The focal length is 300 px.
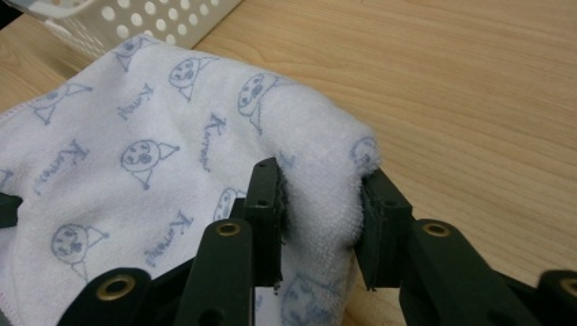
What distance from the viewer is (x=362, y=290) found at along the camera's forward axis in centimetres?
13.9

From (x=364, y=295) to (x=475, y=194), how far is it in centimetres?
7.7

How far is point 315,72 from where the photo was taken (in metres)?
0.227

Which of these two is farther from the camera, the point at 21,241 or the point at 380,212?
the point at 21,241

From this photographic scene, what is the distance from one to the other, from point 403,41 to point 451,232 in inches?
7.53

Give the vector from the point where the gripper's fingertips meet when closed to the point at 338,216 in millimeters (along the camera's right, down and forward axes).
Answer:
(5, 8, -31)

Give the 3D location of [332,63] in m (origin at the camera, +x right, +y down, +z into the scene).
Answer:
(0.034, -0.077, 0.227)

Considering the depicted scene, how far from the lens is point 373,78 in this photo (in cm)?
20.9

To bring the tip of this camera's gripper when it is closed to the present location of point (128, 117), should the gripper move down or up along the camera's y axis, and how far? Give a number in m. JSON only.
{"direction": "up", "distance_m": 0.030}

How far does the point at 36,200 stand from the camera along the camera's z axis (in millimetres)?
127

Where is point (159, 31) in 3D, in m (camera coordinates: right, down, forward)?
(-0.109, -0.112, 0.250)

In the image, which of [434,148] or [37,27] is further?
[37,27]

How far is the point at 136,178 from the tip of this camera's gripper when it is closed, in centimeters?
8.2

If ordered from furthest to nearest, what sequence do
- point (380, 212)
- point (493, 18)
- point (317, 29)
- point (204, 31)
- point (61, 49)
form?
point (61, 49) → point (204, 31) → point (317, 29) → point (493, 18) → point (380, 212)

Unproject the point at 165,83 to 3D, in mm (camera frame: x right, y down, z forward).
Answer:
(-64, -41, 154)

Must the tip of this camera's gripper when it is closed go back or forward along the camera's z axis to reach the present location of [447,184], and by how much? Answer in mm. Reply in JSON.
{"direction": "forward", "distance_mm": 46}

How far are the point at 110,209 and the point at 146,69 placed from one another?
3.24 inches

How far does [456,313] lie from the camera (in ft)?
0.160

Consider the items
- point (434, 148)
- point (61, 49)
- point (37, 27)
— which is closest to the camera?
point (434, 148)

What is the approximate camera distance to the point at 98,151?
140mm

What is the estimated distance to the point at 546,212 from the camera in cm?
14.0

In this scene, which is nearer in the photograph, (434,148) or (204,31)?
(434,148)

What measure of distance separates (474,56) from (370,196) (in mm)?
175

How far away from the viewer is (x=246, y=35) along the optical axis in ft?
0.897

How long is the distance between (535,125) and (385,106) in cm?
8.1

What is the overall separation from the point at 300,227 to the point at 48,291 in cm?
10.5

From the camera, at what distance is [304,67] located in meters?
0.233
